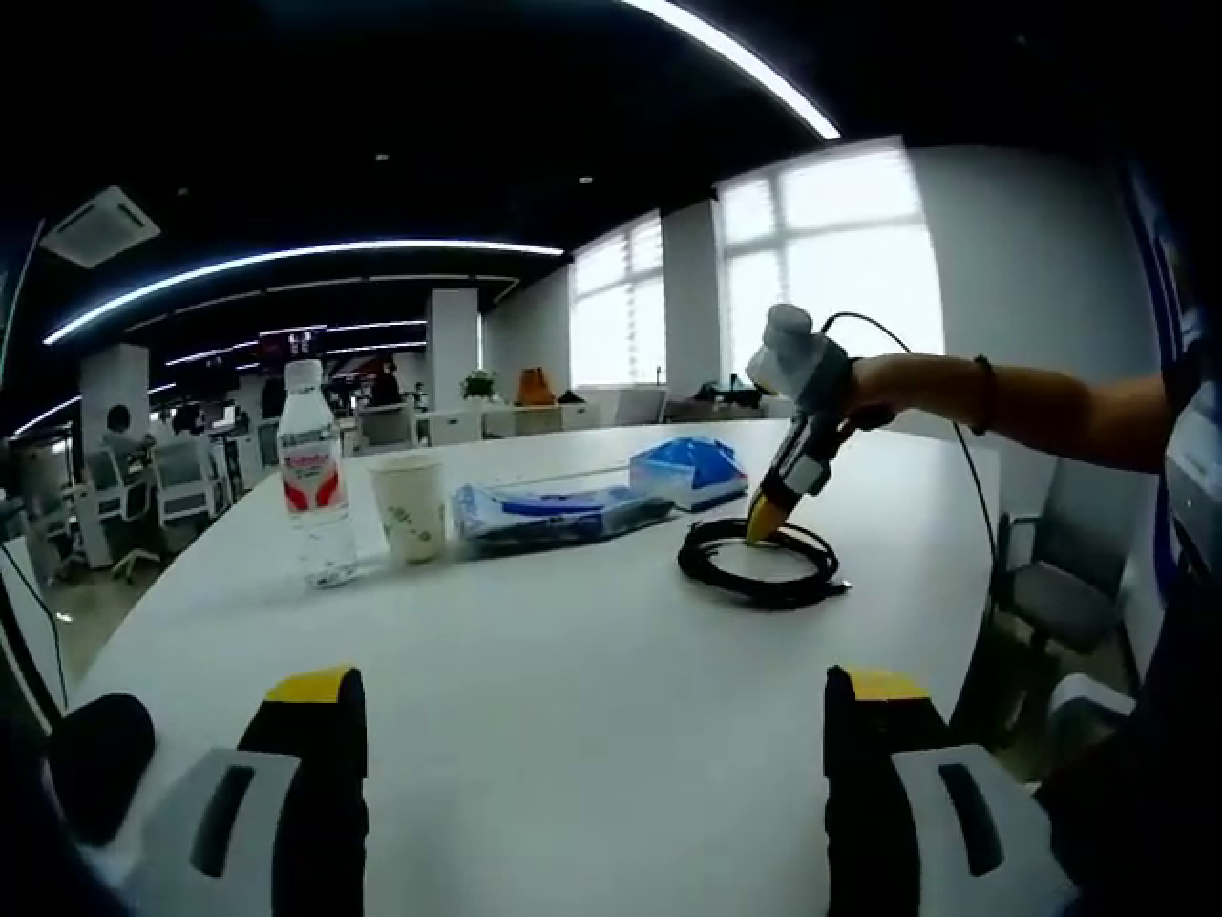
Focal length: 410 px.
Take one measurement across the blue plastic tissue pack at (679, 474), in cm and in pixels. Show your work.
Physical size: about 14.8 cm
Opposite edges: (631, 474), (745, 474)
Size in the image = 745 - 631 = 114 px
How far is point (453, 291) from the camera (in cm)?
512.2
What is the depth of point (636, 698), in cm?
16.8
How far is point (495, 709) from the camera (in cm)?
15.8
